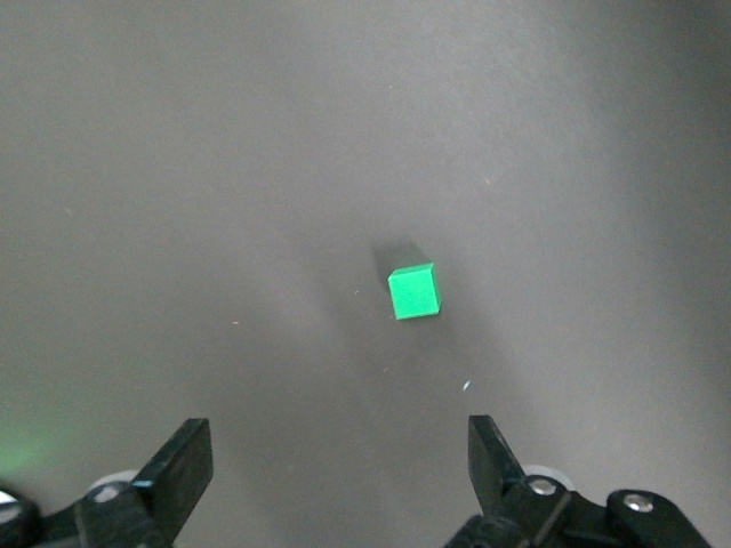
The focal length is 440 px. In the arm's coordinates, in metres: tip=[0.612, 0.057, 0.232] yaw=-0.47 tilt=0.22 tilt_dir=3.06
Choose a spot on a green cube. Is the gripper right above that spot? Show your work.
Green cube: pixel (415, 285)
Where the gripper would land: (406, 313)
Offset right in the picture ≈ 0.007 m
Offset up in the picture ≈ 0.022 m
Picture right, in the arm's axes = (cos(yaw), sin(yaw)) = (cos(-0.47), sin(-0.47)) = (0.892, -0.453)
Picture up, in the arm's axes = (-sin(yaw), cos(yaw)) = (0.453, 0.892)
Move = offset right * picture right + offset up * picture up = 0.007 * (0.892, -0.453) + 0.022 * (0.453, 0.892) = (0.016, 0.016) m
Goal = tip + move = (0.612, 0.057) + (0.016, 0.016) = (0.628, 0.073) m
Length of the move = sqrt(0.016^2 + 0.016^2) = 0.023 m
Lined up (within 0.02 m)? 0.023 >= 0.02, so no
